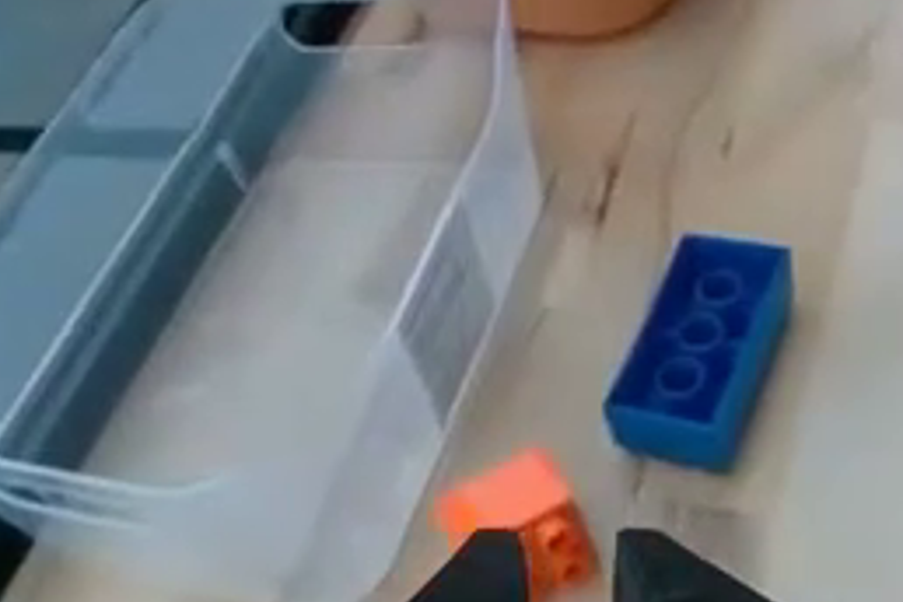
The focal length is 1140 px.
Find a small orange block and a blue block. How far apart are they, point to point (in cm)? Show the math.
Small orange block: pixel (512, 498), depth ~ 28.5 cm
Blue block: pixel (684, 390), depth ~ 31.1 cm
Offset in the image plane ~ 5.5 cm
Depth offset = 31.1 - 28.5 = 2.6 cm
Distance = sqrt(offset in the image plane**2 + depth offset**2) = sqrt(5.5**2 + 2.6**2) = 6.1 cm
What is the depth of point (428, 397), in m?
0.327
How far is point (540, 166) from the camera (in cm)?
40.5
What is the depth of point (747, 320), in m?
0.318
